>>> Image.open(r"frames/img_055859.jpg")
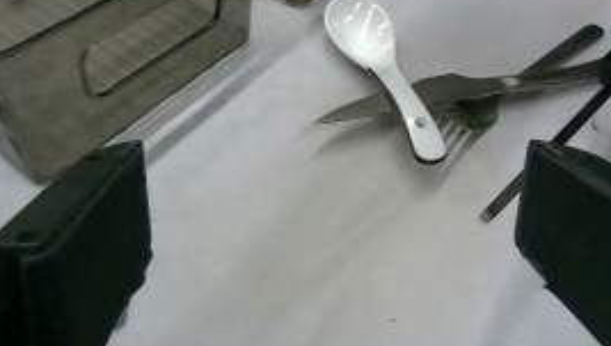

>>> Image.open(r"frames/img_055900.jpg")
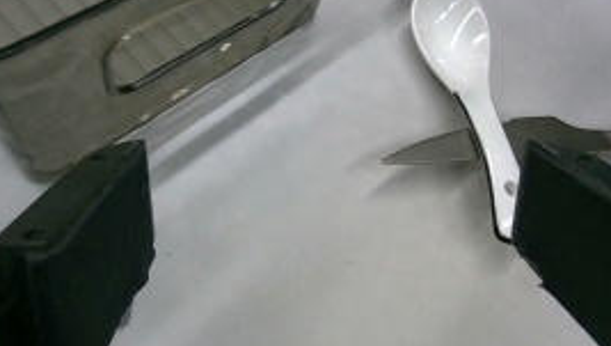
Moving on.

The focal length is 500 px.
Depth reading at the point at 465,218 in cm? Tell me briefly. 21.5 centimeters, roughly.
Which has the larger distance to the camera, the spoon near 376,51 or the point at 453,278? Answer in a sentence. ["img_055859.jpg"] The more distant is the spoon near 376,51.
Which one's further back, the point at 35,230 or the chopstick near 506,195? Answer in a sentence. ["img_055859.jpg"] That's the chopstick near 506,195.
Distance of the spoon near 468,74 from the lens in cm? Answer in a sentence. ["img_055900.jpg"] The camera is 23.5 centimeters from the spoon near 468,74.
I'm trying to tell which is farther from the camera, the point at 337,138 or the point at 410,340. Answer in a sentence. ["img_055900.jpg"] The point at 337,138, it's more distant.
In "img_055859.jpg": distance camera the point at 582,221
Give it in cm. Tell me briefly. Approximately 8.2 centimeters.
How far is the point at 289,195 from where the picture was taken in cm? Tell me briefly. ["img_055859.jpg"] Around 23.6 centimeters.
